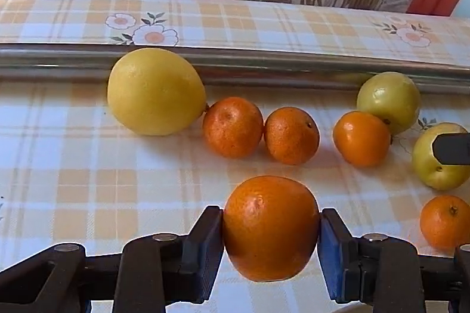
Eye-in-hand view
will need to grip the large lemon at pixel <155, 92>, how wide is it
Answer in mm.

Around 60 mm.

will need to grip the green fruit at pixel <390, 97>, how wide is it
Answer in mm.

Around 46 mm.

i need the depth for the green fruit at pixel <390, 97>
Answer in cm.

Around 30.7 cm.

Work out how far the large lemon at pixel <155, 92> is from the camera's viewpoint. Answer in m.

Around 0.258 m.

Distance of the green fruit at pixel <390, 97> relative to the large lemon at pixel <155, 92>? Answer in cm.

Around 16.0 cm.

